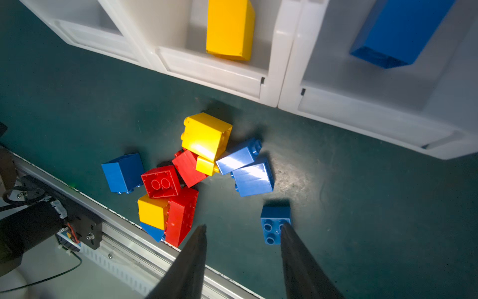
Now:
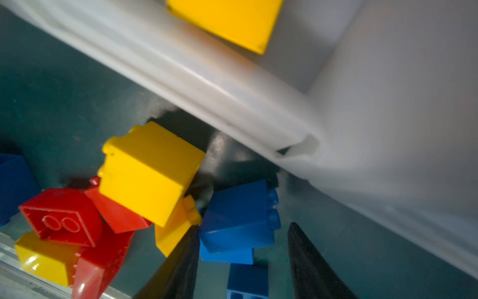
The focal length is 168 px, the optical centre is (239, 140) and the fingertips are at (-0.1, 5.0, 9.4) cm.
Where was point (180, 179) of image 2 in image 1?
[220, 130]
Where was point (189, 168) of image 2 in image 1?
[224, 127]
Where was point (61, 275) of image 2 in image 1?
[160, 219]
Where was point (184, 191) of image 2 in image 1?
[222, 139]
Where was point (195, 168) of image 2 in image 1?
[227, 130]
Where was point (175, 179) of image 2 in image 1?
[217, 129]
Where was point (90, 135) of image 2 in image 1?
[172, 130]
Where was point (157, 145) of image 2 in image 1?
[207, 118]
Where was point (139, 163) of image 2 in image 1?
[200, 123]
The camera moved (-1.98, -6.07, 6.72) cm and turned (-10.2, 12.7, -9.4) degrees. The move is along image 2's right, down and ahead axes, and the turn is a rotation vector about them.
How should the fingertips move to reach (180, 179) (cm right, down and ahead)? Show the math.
In image 1: (220, 130)
Lens distortion: small
Corrected for the turn = (220, 130) rotated by (10.2, -12.7, 9.4) degrees = (184, 92)
Shift in y = 92 - 179 = -87 px
Pixels from centre = 92 - 140 = -48 px
Depth = (focal length * move down - pixels from centre * move ahead) / shift = (168 * (-6.07) - (-48) * 6.72) / (-87) = (-1019.76 - (-322.56)) / (-87) = -697.2 / (-87) = 8.0 cm
Right of the camera = (x - centre x) * depth / focal length = (180 - 239) * 8.0 / 168 = -2.8 cm
Down from the camera = (y - centre y) * depth / focal length = (179 - 140) * 8.0 / 168 = 1.9 cm
Offset = (right, down, depth) - fingertips = (-2.8, 1.9, 8.0) - (-0.1, 5.0, 9.4) = (-2.7, -3.1, -1.4) cm
Is that point where the fingertips would close? no
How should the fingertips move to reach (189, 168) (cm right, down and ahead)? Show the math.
In image 1: (224, 127)
Lens distortion: small
Corrected for the turn = (224, 127) rotated by (10.2, -12.7, 9.4) degrees = (189, 89)
Shift in y = 89 - 168 = -79 px
Pixels from centre = 89 - 140 = -51 px
Depth = (focal length * move down - pixels from centre * move ahead) / shift = (168 * (-6.07) - (-51) * 6.72) / (-79) = (-1019.76 - (-342.72)) / (-79) = -677.04 / (-79) = 8.6 cm
Right of the camera = (x - centre x) * depth / focal length = (189 - 239) * 8.6 / 168 = -2.6 cm
Down from the camera = (y - centre y) * depth / focal length = (168 - 140) * 8.6 / 168 = 1.4 cm
Offset = (right, down, depth) - fingertips = (-2.6, 1.4, 8.6) - (-0.1, 5.0, 9.4) = (-2.5, -3.6, -0.8) cm
Is that point where the fingertips would close? no
